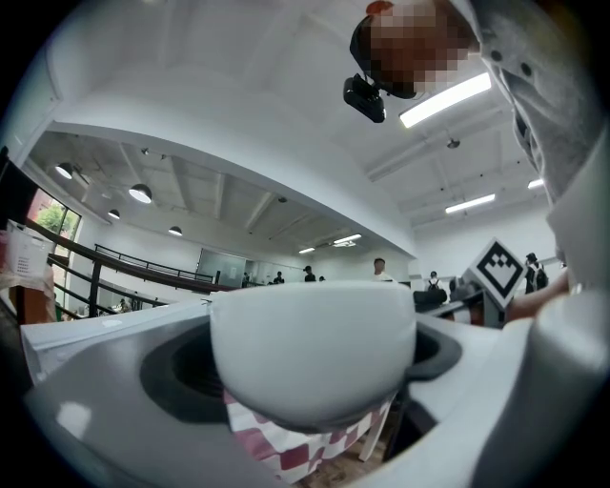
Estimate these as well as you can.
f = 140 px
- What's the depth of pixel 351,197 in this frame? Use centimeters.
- 236.6 cm
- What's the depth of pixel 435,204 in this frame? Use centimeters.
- 322.1 cm
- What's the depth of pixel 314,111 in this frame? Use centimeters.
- 195.4 cm
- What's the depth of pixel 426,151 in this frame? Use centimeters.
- 197.0 cm
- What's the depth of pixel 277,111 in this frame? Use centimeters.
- 179.9 cm
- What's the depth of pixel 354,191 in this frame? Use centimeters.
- 246.4 cm
